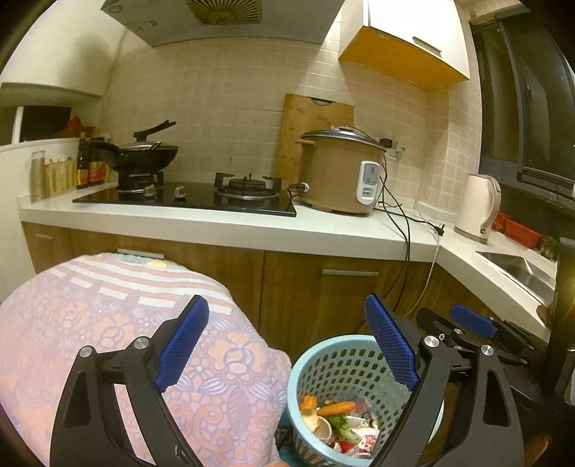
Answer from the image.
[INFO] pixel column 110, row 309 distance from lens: 26.8 cm
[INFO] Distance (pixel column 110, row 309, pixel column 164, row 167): 58.6 cm
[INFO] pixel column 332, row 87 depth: 83.8 cm
